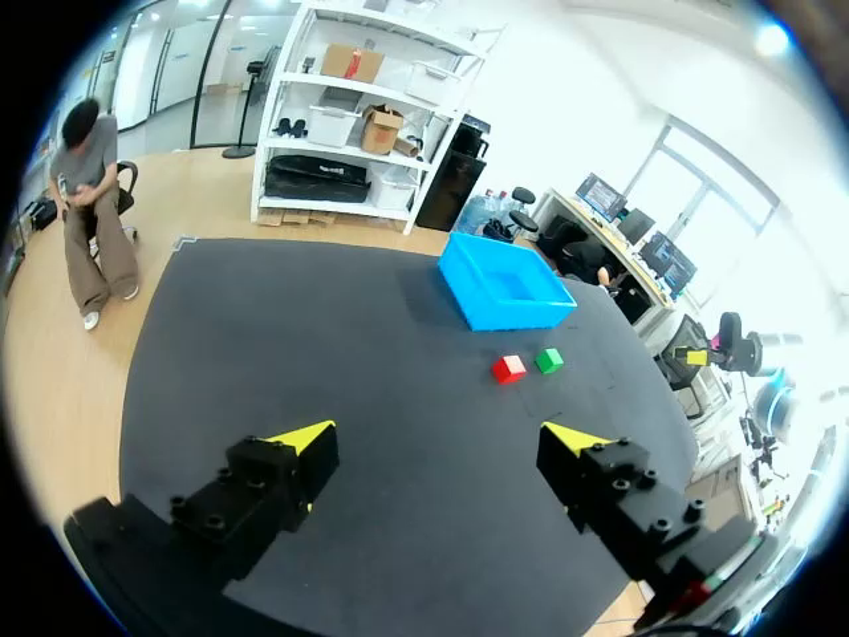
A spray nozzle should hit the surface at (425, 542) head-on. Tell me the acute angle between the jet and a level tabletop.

roughly 90 degrees

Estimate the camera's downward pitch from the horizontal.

roughly 41 degrees

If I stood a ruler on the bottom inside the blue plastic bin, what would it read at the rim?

roughly 66 millimeters

